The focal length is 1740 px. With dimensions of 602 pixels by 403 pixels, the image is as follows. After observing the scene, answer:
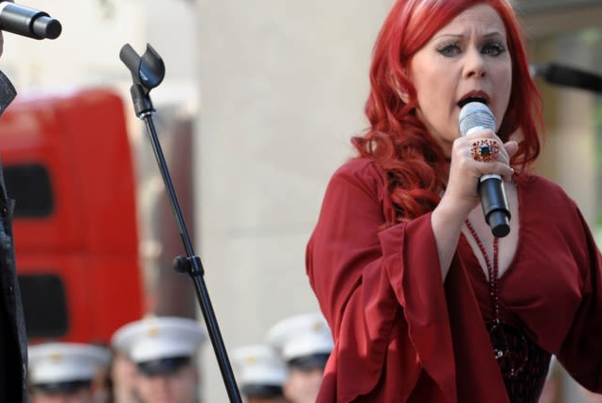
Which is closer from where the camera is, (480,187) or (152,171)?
(480,187)

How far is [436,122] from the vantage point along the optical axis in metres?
3.55

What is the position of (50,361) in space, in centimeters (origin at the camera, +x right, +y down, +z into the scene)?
(-134, 86, 924)

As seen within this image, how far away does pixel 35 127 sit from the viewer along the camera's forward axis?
51.6 feet

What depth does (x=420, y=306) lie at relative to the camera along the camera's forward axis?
125 inches

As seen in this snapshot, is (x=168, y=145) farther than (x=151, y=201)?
No

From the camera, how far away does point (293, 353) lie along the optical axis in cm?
823

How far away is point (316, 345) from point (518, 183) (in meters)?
4.56

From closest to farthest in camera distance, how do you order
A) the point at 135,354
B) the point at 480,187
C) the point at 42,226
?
the point at 480,187
the point at 135,354
the point at 42,226

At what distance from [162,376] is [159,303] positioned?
896 cm

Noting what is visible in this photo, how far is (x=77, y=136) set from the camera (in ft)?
51.7

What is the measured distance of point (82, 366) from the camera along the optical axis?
361 inches

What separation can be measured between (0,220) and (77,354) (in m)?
6.22

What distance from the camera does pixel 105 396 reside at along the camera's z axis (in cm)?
1328

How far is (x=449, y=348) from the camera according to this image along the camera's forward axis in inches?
125

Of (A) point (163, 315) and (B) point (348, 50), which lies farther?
(A) point (163, 315)

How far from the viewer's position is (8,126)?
15780 millimetres

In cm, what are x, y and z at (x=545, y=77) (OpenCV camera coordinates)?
(89, -45, 633)

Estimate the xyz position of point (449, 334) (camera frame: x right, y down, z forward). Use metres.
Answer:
(0.27, 0.24, 3.19)

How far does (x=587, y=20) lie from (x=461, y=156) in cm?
751

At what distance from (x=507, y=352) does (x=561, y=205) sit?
0.41 m

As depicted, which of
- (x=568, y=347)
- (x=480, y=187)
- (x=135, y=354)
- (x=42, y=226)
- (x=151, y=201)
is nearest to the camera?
(x=480, y=187)

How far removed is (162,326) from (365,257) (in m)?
6.25
